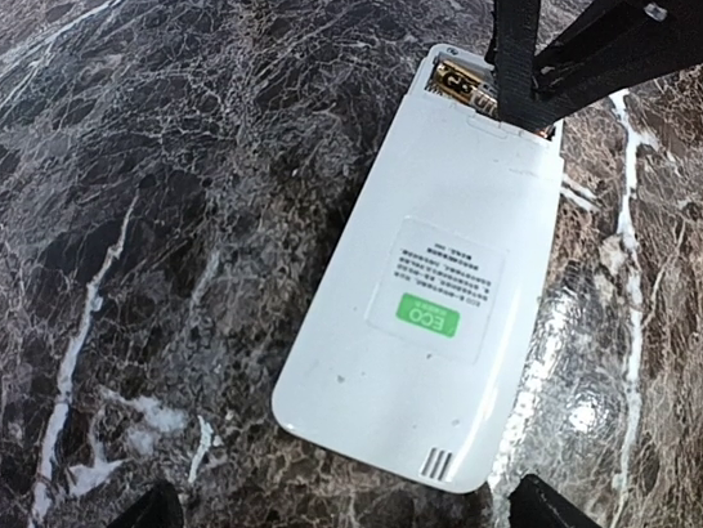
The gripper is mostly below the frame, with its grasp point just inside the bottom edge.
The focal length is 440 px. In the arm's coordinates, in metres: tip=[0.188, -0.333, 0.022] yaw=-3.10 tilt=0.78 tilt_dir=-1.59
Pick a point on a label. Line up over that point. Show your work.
Label: pixel (416, 311)
Where the gripper would land: (345, 500)
Error right in the image ≈ 0.016 m
Error up in the image ≈ 0.045 m
Image right, in the arm's axes = (cos(yaw), sin(yaw)) = (cos(-3.10), sin(-3.10)) = (-0.999, -0.042)
Image up, in the arm's axes = (-sin(yaw), cos(yaw)) = (0.042, -0.999)
Move = error right * image right + error up * image up = 0.016 * (-0.999, -0.042) + 0.045 * (0.042, -0.999) = (-0.014, -0.046) m
New position = tip + move = (0.188, -0.333) + (-0.014, -0.046) = (0.174, -0.379) m
Length of the move = sqrt((-0.014)^2 + (-0.046)^2) = 0.048 m
Lined up to begin with (within 0.02 m)? 0.048 >= 0.02, so no
